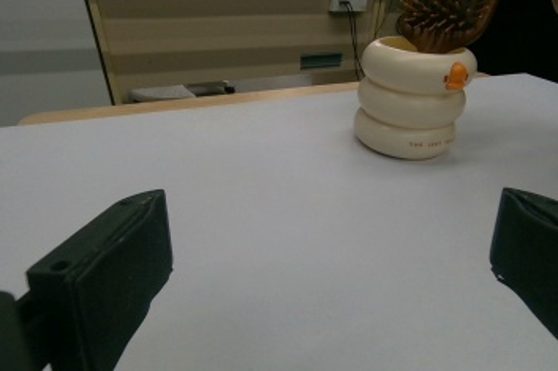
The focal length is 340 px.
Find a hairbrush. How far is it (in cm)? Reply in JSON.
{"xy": [444, 18], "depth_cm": 30.3}
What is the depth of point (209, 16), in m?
1.314
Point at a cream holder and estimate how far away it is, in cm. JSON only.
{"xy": [414, 82], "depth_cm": 28.7}
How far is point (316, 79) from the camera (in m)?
1.639
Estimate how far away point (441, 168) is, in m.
0.321
